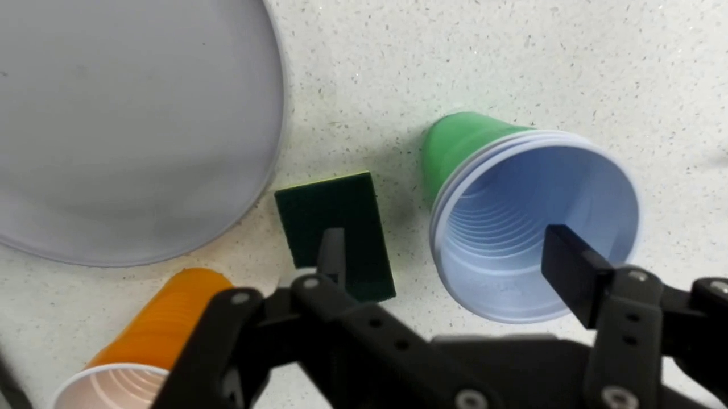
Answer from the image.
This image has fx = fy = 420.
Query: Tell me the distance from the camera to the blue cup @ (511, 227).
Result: Approx. 25.1 centimetres
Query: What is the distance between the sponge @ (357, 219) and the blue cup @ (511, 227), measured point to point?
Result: Approx. 10.8 centimetres
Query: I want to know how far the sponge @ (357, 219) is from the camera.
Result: Approx. 30.5 centimetres
